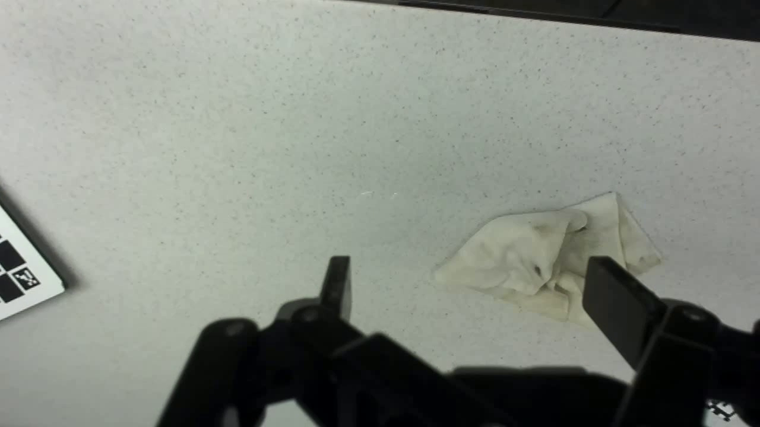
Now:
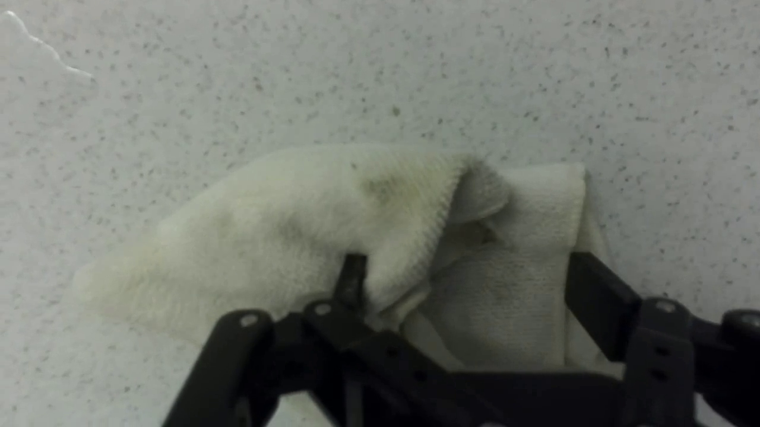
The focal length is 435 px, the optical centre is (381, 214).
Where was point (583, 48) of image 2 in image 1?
[607, 152]
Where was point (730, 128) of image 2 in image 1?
[675, 164]
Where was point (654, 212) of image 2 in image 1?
[652, 201]
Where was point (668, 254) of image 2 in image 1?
[663, 215]
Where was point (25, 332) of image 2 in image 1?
[406, 301]
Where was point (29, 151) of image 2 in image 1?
[404, 237]
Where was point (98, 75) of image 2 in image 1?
[427, 207]
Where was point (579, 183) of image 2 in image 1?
[615, 202]
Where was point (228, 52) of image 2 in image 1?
[473, 187]
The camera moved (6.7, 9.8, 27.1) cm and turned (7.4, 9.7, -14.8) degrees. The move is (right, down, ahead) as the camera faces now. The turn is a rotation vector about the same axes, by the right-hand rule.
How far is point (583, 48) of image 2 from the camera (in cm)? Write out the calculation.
In image 1: (607, 152)
Lens distortion: small
Without the rotation = (607, 152) rotated by (-7.4, -9.7, 14.8) degrees = (521, 257)
Parallax in y = 257 − 48 = 209 px
Pixels from centre = 257 − 214 = 43 px
Depth = (focal length × move down − pixels from centre × move ahead) ÷ parallax = (435 × 9.8 − 43 × 27.1) ÷ 209 = (4263 − 1165.3) ÷ 209 = 3097.7 ÷ 209 = 14.8 cm
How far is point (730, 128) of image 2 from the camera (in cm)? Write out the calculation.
In image 1: (675, 164)
Lens distortion: small
Without the rotation = (675, 164) rotated by (-7.4, -9.7, 14.8) degrees = (575, 283)
Parallax in x = 575 − 730 = -155 px
Pixels from centre = 575 − 381 = 194 px
Depth = (focal length × move right − pixels from centre × move ahead) ÷ parallax = (435 × 6.7 − 194 × 27.1) ÷ (-155) = (2914.5 − 5257.4) ÷ (-155) = -2342.9 ÷ (-155) = 15.1 cm
